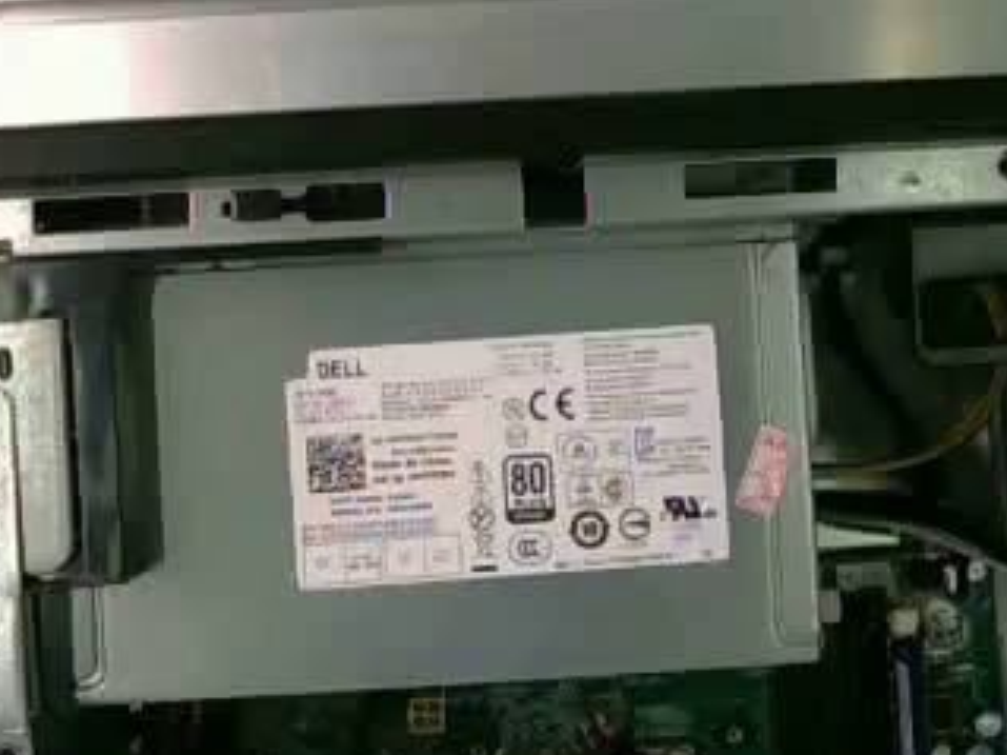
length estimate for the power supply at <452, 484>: 10.8 cm
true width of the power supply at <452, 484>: 7.6 cm
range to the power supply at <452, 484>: 22.3 cm
